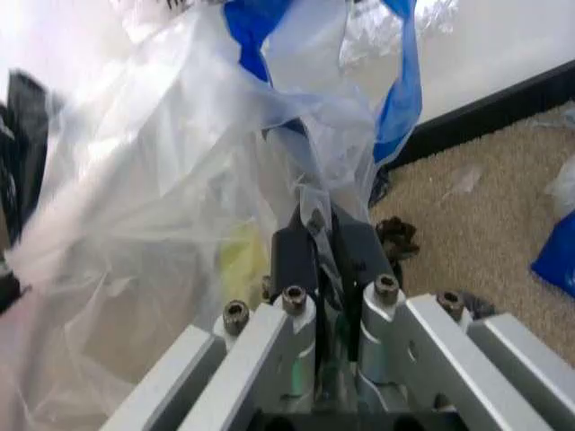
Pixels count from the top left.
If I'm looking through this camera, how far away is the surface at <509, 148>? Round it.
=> roughly 42 centimeters
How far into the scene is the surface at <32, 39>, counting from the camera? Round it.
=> roughly 38 centimeters
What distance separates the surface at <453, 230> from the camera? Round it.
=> roughly 40 centimeters
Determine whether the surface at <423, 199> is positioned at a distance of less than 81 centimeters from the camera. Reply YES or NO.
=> YES
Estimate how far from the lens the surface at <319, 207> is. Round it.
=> roughly 12 centimeters
